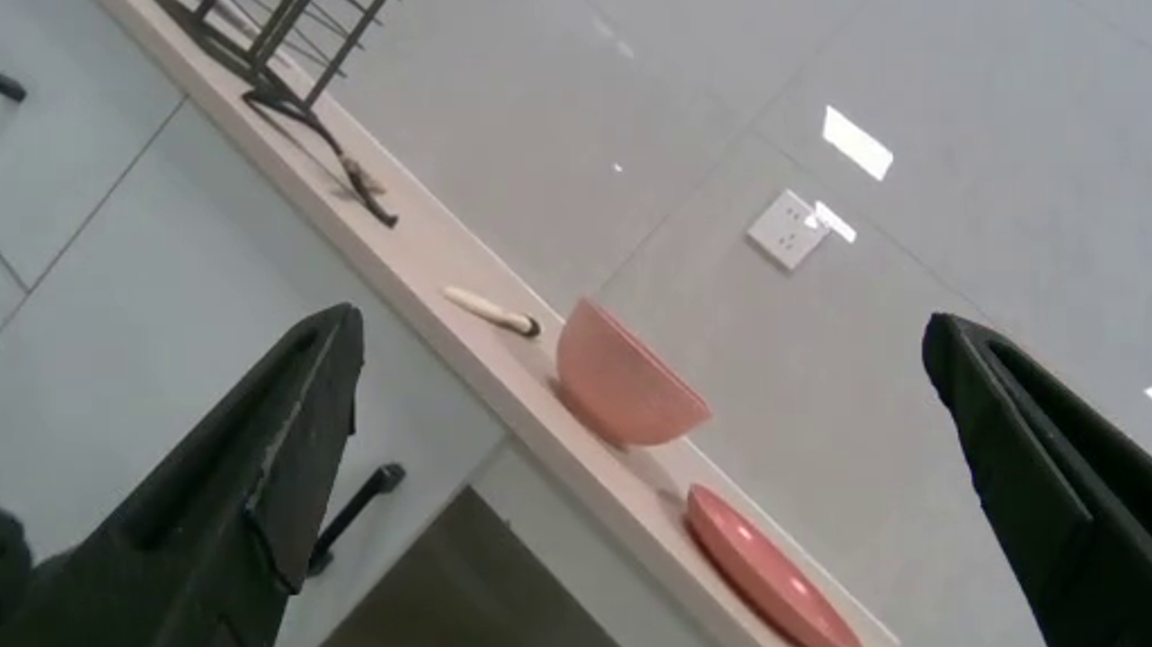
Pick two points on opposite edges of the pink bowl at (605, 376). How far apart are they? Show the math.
True span ≈ 12.2 cm
Edges: (560, 335), (673, 439)
Span in the image = √((673 − 560)² + (439 − 335)²) = 154 px
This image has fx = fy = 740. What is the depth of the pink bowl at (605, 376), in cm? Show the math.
Depth = focal length × true span ÷ span in the image = 740 × 12.2 ÷ 154 = 58.6 cm
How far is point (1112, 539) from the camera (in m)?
0.080
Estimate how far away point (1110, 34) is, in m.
0.942
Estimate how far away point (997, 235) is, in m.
0.957
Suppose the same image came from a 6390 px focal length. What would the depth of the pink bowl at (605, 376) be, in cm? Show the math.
Depth = focal length × true span ÷ span in the image = 6390 × 12.2 ÷ 154 = 506.2 cm
